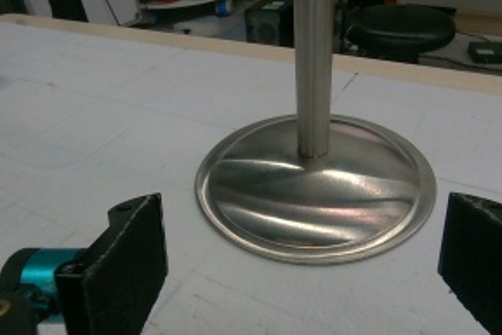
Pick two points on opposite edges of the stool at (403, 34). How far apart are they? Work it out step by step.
True span: about 28.7 cm
Edges: (346, 34), (454, 34)
Apparent span = 454 - 346 = 108 px
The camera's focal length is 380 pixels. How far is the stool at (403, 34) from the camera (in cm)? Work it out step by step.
Depth = focal length * true span / apparent span = 380 * 28.7 / 108 = 101.0 cm
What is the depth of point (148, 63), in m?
0.404
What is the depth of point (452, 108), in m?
0.292
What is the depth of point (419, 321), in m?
0.161
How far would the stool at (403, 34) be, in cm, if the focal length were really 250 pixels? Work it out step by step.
Depth = focal length * true span / apparent span = 250 * 28.7 / 108 = 66.4 cm
